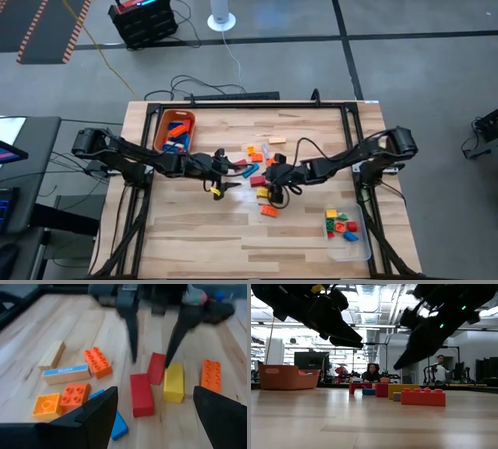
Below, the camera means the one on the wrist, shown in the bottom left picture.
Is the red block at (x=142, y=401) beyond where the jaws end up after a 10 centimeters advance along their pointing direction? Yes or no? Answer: No.
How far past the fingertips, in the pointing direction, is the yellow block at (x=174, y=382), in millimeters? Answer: 113 millimeters.
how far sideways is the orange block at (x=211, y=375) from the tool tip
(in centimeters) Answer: Right 10.8 centimeters.
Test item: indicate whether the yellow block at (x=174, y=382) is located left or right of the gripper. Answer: Right.
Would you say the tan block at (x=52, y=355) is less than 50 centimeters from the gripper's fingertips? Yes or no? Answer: Yes.
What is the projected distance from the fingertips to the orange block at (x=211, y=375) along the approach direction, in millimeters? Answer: 135 millimeters.
